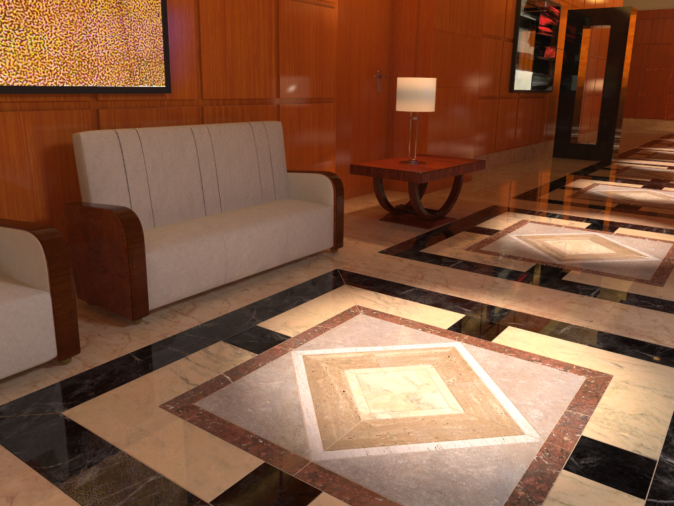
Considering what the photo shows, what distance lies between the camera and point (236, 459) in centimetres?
192

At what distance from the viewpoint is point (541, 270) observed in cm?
396

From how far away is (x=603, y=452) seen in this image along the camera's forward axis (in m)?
1.98

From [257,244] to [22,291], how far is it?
4.67 feet

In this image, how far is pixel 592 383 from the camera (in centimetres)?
245

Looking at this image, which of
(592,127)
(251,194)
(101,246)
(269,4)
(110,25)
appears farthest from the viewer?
(592,127)

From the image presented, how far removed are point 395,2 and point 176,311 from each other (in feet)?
15.3

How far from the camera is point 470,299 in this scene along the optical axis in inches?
134

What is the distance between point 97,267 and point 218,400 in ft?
3.82

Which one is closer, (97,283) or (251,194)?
(97,283)

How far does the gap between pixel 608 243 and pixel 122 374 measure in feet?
12.6

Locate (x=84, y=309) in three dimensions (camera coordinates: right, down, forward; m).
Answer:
(-1.36, 0.43, 3.15)

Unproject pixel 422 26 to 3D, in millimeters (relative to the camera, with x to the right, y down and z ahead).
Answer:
(928, -2191, 6304)

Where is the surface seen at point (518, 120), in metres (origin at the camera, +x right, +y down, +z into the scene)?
(2.87, -1.72, 9.24)

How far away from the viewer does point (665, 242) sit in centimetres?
474

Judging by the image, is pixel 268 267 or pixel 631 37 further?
pixel 631 37

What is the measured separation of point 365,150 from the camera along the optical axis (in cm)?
648

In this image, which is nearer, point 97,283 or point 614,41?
point 97,283

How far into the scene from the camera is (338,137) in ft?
19.8

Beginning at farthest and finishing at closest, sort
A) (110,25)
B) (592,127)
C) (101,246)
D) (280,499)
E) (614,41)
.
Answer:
(592,127), (614,41), (110,25), (101,246), (280,499)

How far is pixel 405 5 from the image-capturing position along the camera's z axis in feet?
20.8

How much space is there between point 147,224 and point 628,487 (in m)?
2.66

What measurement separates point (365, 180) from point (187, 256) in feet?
12.1
